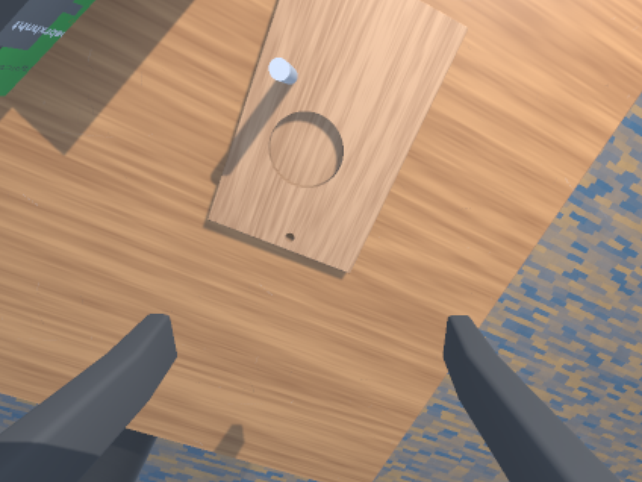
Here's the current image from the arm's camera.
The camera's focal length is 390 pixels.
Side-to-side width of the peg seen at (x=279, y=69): 0.4 in
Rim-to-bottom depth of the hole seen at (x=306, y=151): 0.3 in
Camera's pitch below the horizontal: 70 deg
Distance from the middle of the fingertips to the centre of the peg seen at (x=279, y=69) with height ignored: 3.1 in
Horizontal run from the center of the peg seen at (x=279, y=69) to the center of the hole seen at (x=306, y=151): 1.6 in
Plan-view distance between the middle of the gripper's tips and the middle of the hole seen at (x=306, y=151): 1.5 in
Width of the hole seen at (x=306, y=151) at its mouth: 1.8 in
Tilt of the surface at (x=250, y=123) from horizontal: 0 deg
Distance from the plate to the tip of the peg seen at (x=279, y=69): 2.2 in
